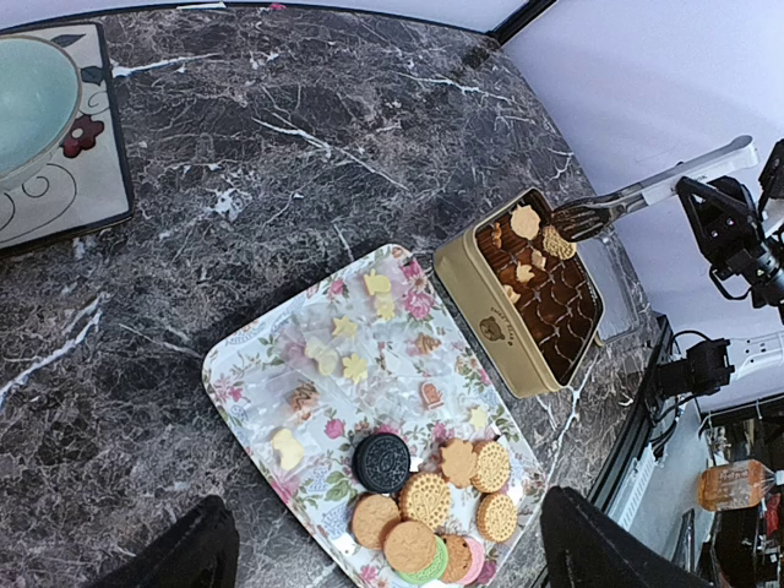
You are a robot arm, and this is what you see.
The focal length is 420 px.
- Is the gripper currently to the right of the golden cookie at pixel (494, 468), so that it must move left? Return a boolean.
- false
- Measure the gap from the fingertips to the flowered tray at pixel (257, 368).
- 20.0 cm
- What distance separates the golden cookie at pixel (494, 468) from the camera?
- 34.8 cm
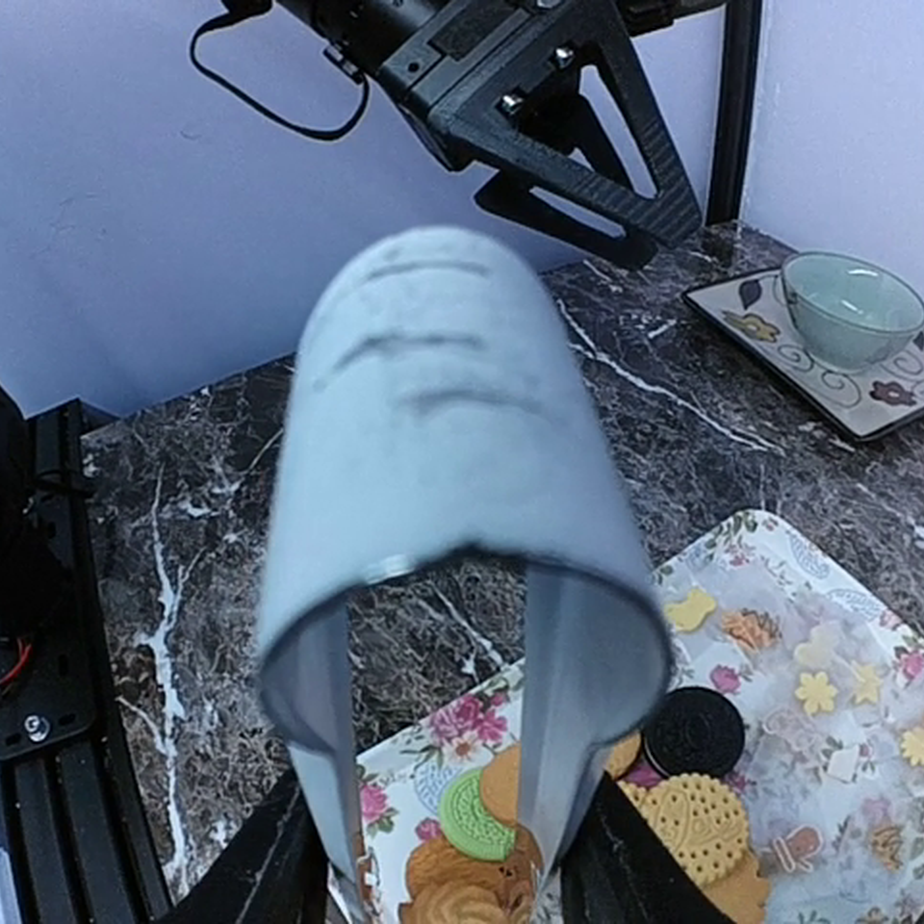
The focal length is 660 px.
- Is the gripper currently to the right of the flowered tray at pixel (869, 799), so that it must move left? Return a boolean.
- false
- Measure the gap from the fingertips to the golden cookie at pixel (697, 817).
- 18.3 cm
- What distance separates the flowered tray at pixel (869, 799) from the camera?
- 22.9 cm
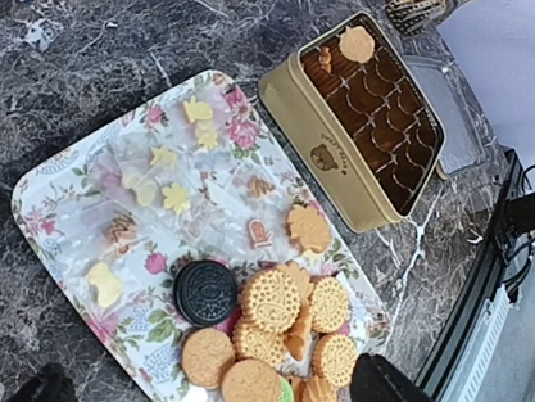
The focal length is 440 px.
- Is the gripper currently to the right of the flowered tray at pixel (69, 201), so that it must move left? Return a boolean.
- true
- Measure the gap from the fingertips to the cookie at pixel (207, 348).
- 20.0 cm
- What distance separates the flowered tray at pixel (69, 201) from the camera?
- 27.2 cm
